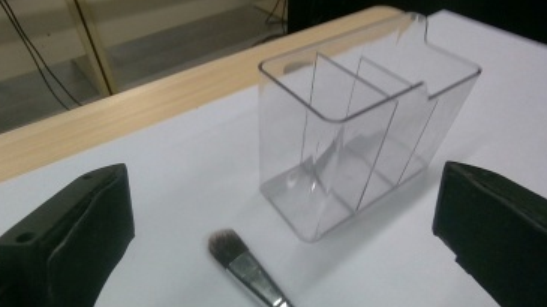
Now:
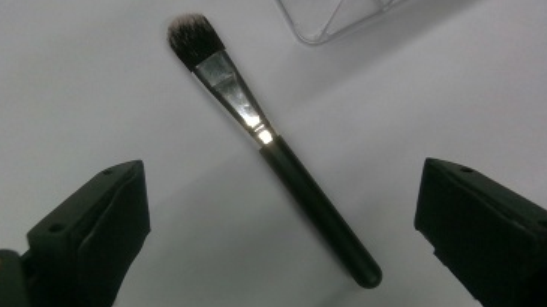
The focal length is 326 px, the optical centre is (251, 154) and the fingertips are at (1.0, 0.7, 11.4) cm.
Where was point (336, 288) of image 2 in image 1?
out of view
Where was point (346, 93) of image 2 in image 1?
[344, 273]
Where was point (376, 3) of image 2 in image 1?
[348, 209]
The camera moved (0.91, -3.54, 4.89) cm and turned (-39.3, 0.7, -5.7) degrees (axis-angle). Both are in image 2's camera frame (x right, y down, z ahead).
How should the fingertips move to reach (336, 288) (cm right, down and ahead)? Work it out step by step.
Same point in image 1: out of view, so can't triangulate
Estimated depth ≈ 14.0 cm
Right of the camera = (x - centre x) · depth / focal length = (336 - 251) · 14.0 / 326 = 3.7 cm
Down from the camera = (y - centre y) · depth / focal length = (288 - 154) · 14.0 / 326 = 5.8 cm
From the fingertips = (right, down, depth) - fingertips = (3.7, 5.8, 14.0) - (1.0, 0.7, 11.4) = (2.7, 5.1, 2.6) cm
If I closed now, would that point be between the fingertips? no
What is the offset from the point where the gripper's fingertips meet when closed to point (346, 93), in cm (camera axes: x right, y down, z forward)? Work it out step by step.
Same point in image 1: (344, 273)
Lens distortion: small
With the camera's turn undone = (344, 273) rotated by (39.3, -0.7, 5.7) degrees = (338, 49)
Shift in y = 49 - 93 = -44 px
Pixels from centre = 49 - 154 = -105 px
Depth = (focal length · move down - pixels from centre · move ahead) / shift = (326 · (-3.54) - (-105) · 4.89) / (-44) = (-1154.04 - (-513.45)) / (-44) = -640.59 / (-44) = 14.6 cm
Right of the camera = (x - centre x) · depth / focal length = (346 - 251) · 14.6 / 326 = 4.3 cm
Down from the camera = (y - centre y) · depth / focal length = (93 - 154) · 14.6 / 326 = -2.7 cm
From the fingertips = (right, down, depth) - fingertips = (4.3, -2.7, 14.6) - (1.0, 0.7, 11.4) = (3.3, -3.4, 3.2) cm
If I closed now, would that point be between the fingertips? no
